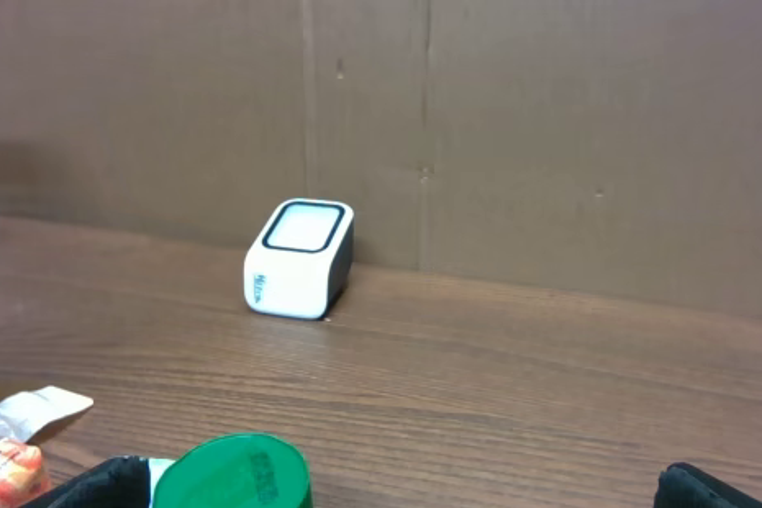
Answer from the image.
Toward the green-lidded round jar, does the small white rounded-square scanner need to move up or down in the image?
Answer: down
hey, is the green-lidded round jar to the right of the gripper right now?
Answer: no
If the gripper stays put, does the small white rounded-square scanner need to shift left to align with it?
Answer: no
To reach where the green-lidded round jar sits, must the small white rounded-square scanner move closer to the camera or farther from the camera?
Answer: closer
